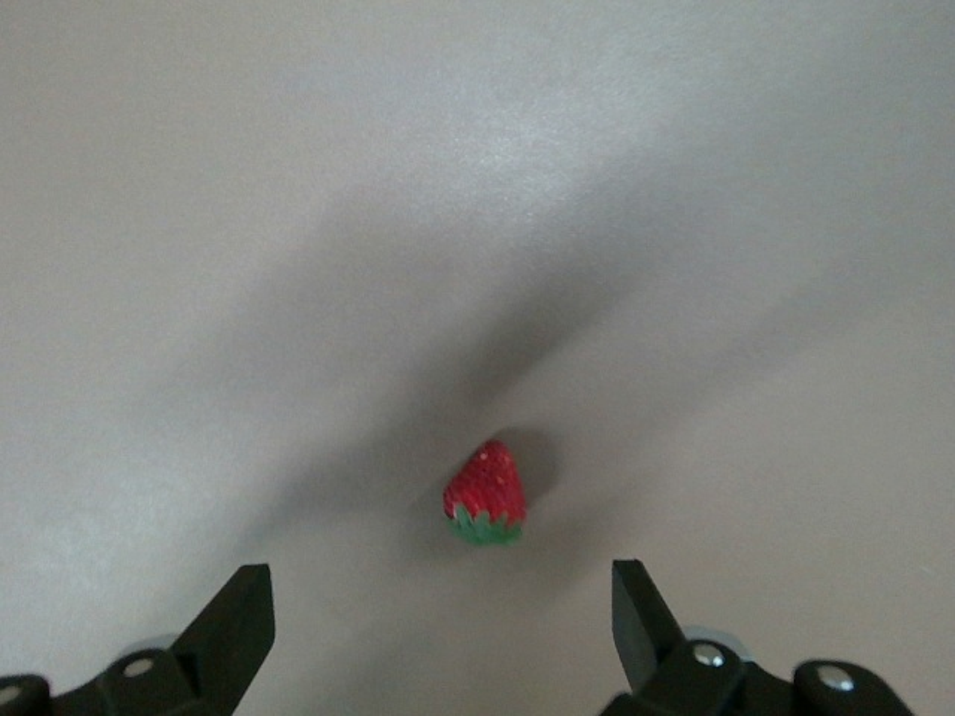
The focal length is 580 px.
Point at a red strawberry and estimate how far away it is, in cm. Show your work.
Pixel: (485, 507)
Opposite edges: (471, 459), (496, 541)
Size in pixels = √((496 − 471)² + (541 − 459)²) = 86 px
Actual size ≈ 3.1 cm
Distance from the camera = focal length × actual size ÷ size in pixels = 580 × 3.1 ÷ 86 = 20.9 cm
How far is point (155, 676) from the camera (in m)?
0.101
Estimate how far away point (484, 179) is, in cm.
20.0
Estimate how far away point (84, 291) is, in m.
0.209
